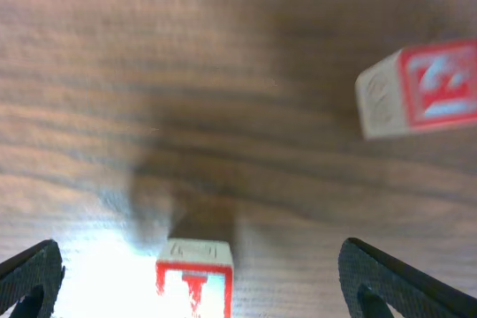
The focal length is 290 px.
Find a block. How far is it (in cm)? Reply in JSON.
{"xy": [420, 88], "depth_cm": 10.4}
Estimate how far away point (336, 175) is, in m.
0.134
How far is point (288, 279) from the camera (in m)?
0.134
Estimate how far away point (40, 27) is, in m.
0.143
